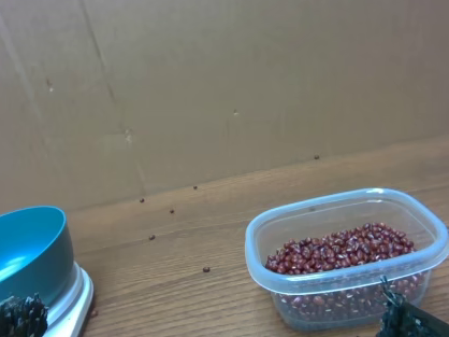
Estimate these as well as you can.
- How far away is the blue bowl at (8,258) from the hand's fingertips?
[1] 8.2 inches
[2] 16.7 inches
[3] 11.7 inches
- [2]
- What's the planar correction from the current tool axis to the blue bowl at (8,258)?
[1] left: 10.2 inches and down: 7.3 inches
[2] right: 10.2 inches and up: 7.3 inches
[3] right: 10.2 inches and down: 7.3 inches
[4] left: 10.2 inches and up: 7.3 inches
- [1]
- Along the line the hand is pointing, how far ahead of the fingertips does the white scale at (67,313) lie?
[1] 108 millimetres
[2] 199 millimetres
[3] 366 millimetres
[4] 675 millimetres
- [2]
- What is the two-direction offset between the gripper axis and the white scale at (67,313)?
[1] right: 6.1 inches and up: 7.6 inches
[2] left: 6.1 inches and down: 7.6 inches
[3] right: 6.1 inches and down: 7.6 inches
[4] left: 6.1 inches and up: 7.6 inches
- [2]
